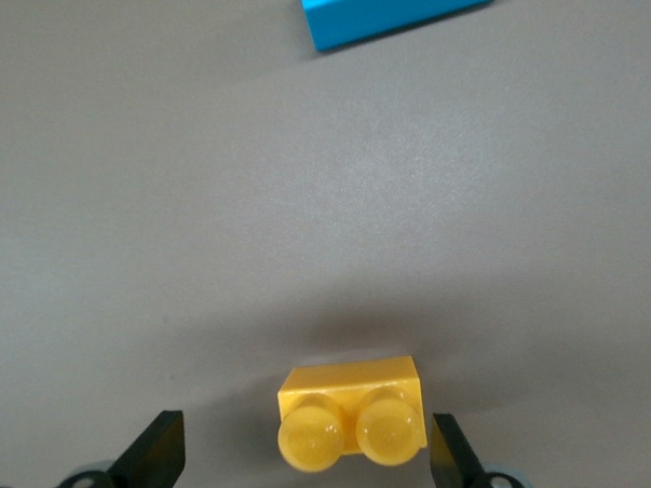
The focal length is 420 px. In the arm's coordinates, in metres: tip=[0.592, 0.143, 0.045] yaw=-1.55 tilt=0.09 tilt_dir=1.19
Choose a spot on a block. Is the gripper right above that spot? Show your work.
Block: at (351, 418)
Spot straight below the gripper: (310, 420)
Offset right in the picture ≈ 0.016 m
Offset up in the picture ≈ -0.003 m
Picture right, in the arm's axes = (cos(yaw), sin(yaw)) = (cos(-1.55), sin(-1.55)) = (0.021, -1.000)
Picture up, in the arm's axes = (-sin(yaw), cos(yaw)) = (1.000, 0.021)
Move = offset right · picture right + offset up · picture up = 0.016 · (0.021, -1.000) + (-0.003) · (1.000, 0.021) = (-0.003, -0.016) m
Goal = tip + move = (0.592, 0.143) + (-0.003, -0.016) = (0.589, 0.127) m
Distance to move = √((-0.003)² + (-0.016)²) = 0.016 m
Lined up (within 0.02 m)? 0.016 < 0.02, so yes
